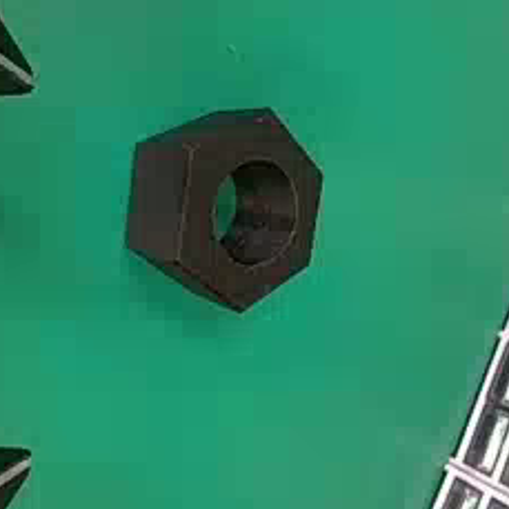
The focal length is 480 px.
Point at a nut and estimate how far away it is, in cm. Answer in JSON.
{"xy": [236, 145], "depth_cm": 21.5}
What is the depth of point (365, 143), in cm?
34.7
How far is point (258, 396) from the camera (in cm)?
33.1
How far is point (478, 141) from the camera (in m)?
0.45
